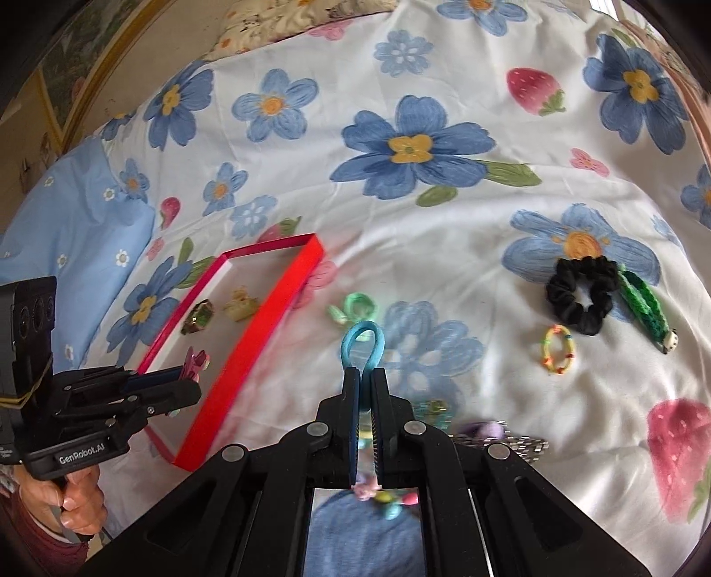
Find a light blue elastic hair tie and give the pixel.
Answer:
(362, 342)

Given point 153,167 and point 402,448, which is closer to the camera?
point 402,448

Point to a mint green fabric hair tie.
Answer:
(356, 309)

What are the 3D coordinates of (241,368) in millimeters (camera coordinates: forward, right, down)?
(224, -106, 57)

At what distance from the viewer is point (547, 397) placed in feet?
0.466

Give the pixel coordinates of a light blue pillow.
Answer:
[76,235]

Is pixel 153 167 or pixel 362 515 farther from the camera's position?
pixel 153 167

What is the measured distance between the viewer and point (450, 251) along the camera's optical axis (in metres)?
0.252

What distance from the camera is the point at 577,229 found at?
0.213 metres

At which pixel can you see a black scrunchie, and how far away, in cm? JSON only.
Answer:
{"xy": [580, 302], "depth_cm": 15.9}

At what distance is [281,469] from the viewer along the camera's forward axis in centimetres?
6.2

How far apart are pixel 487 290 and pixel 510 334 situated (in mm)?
42

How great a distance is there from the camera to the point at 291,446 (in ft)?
0.233

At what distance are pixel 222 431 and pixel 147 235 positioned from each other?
0.753m

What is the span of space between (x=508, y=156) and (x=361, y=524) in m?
0.464

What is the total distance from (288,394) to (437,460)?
0.556 ft

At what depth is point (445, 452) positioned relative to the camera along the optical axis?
2.68 inches

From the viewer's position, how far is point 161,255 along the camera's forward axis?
1.805 ft

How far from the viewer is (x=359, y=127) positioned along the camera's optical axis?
1.423 feet

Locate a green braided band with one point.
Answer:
[645,306]

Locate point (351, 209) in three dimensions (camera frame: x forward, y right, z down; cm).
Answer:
(35.4, -1.2, -12.8)

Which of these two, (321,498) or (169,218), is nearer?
(321,498)
